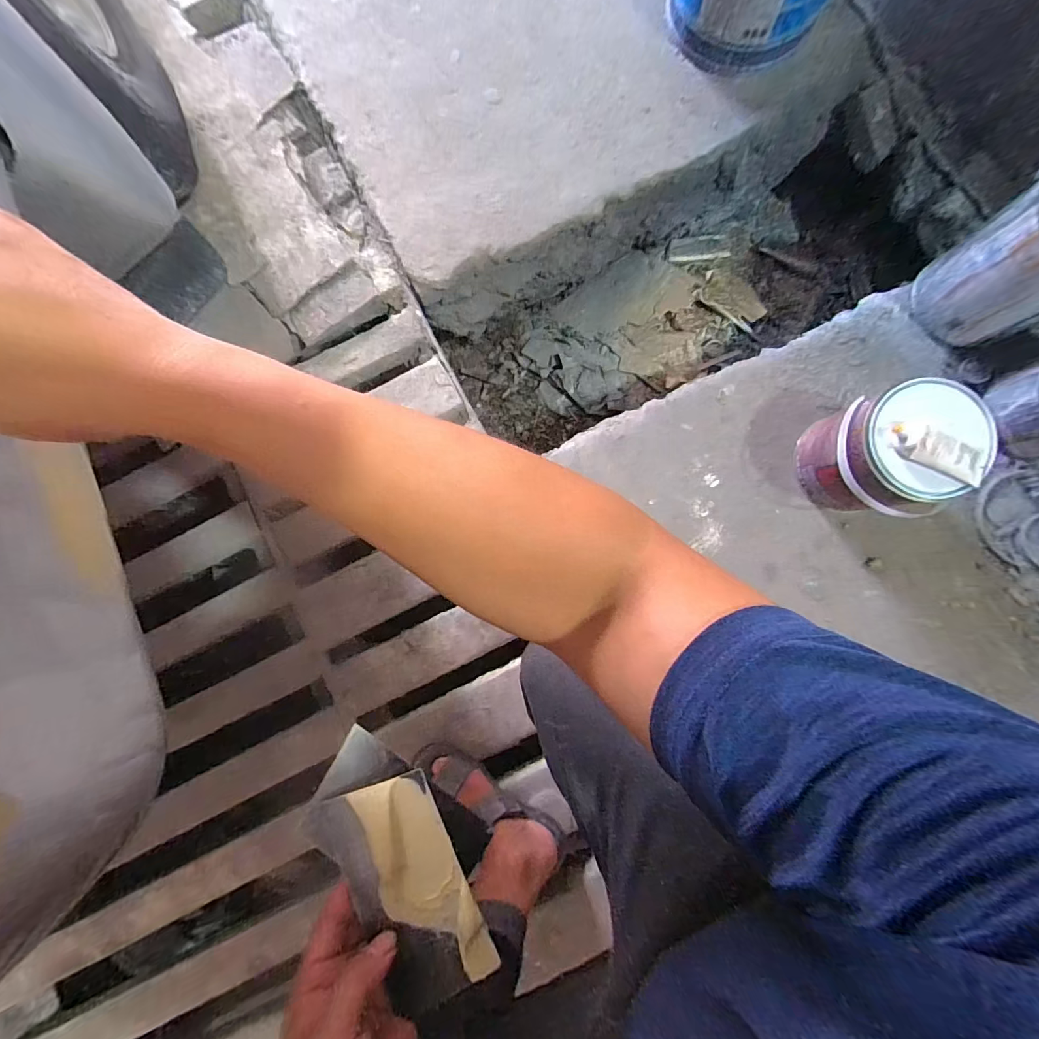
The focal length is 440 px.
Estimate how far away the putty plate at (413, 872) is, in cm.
30.4
